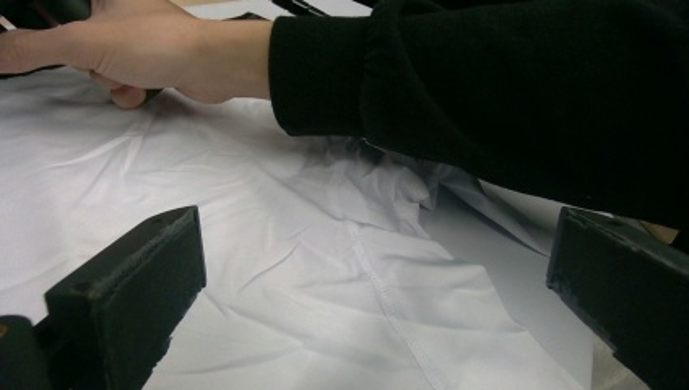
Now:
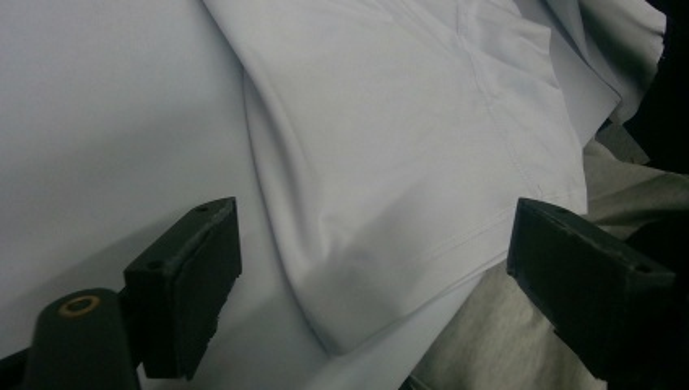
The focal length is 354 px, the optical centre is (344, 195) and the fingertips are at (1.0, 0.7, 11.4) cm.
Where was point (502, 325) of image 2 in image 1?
out of view
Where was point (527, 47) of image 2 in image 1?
[466, 298]
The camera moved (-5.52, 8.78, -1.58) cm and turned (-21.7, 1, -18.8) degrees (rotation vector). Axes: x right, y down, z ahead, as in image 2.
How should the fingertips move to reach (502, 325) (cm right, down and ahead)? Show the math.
In image 1: out of view, so can't triangulate
Estimated depth: about 23.8 cm
Right of the camera: about 10.7 cm
Down from the camera: about 8.9 cm
Offset = (right, down, depth) - fingertips = (10.7, 8.9, 23.8) - (1.0, 0.7, 11.4) = (9.7, 8.2, 12.4) cm
Is that point where the fingertips would close? no
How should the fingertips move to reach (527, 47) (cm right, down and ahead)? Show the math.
In image 1: (466, 298)
Lens distortion: small
With the camera's turn undone = (466, 298) rotated by (21.7, -1, 18.8) degrees = (437, 194)
Shift in y = 194 - 47 = 147 px
Pixels from centre = 194 - 195 = -1 px
Depth = (focal length * move down - pixels from centre * move ahead) / shift = (354 * 8.78 - (-1) * (-1.58)) / 147 = (3108.12 - 1.58) / 147 = 3106.54 / 147 = 21.1 cm
Right of the camera = (x - centre x) * depth / focal length = (527 - 344) * 21.1 / 354 = 10.9 cm
Down from the camera = (y - centre y) * depth / focal length = (47 - 195) * 21.1 / 354 = -8.8 cm
Offset = (right, down, depth) - fingertips = (10.9, -8.8, 21.1) - (1.0, 0.7, 11.4) = (9.9, -9.5, 9.7) cm
Is that point where the fingertips would close? no
